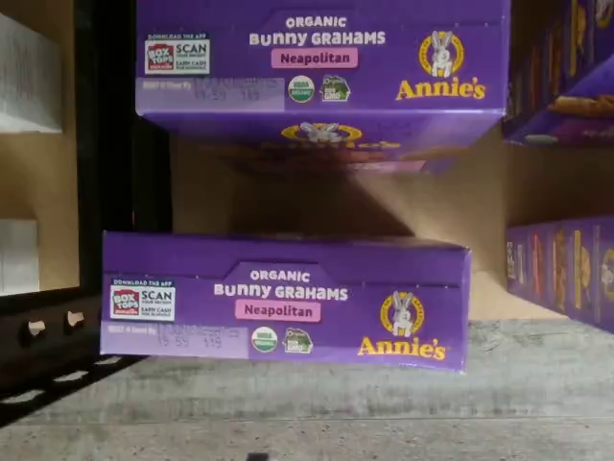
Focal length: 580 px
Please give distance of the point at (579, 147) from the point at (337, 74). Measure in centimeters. 24.6
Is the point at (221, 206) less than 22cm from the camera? no
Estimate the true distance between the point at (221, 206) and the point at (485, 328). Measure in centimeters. 23.4
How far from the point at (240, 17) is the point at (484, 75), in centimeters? 9.1
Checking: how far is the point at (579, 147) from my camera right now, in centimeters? 39.0
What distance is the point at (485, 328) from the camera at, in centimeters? 47.2
